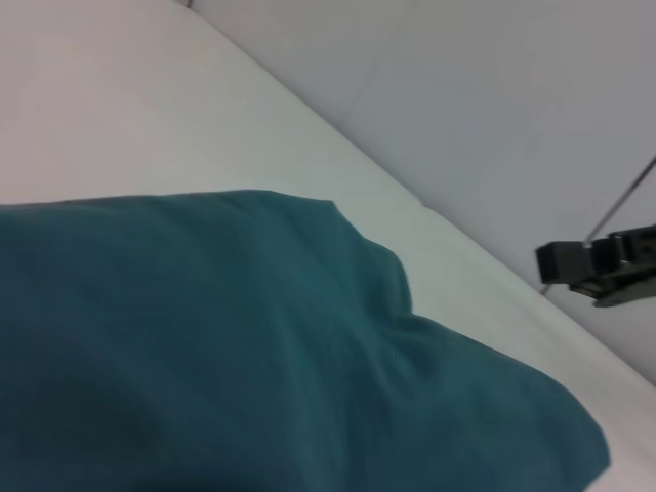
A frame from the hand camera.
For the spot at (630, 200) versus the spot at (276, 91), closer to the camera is the spot at (630, 200).
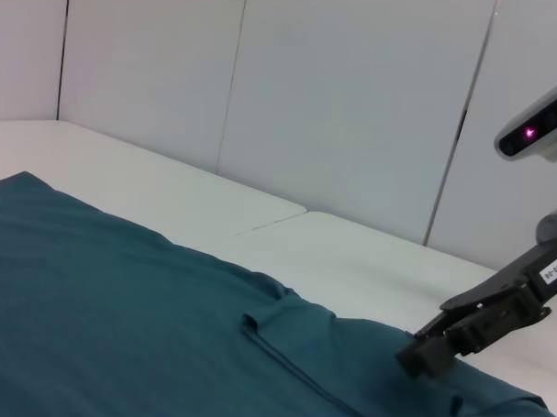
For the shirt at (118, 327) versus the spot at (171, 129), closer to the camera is the shirt at (118, 327).
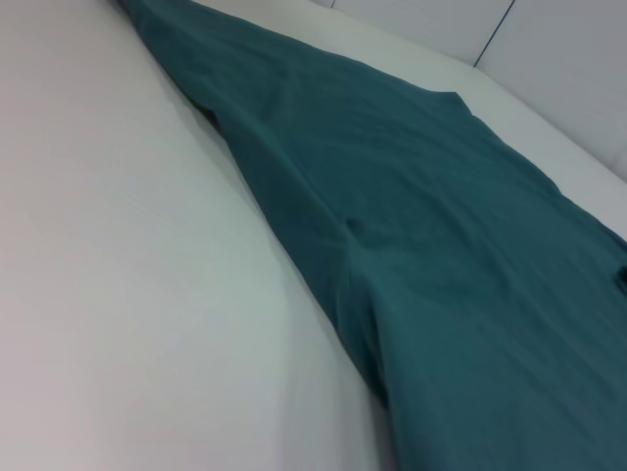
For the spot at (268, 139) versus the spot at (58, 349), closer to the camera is the spot at (58, 349).
